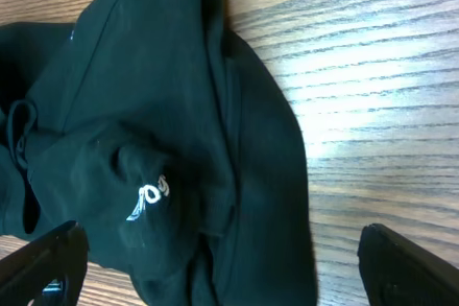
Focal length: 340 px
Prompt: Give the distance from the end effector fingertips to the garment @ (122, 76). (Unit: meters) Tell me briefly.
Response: About 0.143 metres from the garment @ (122, 76).

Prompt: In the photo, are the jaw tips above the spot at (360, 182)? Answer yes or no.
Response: No.

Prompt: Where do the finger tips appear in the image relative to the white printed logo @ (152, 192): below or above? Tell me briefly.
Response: In the image, the finger tips are below the white printed logo @ (152, 192).

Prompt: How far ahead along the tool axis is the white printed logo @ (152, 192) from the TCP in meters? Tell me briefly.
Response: 0.062 metres along the approach axis.

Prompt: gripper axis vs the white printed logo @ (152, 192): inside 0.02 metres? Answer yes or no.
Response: No

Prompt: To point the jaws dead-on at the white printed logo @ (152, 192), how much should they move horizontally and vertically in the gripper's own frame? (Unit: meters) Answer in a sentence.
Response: Shift 0.034 metres to the left and 0.031 metres down.

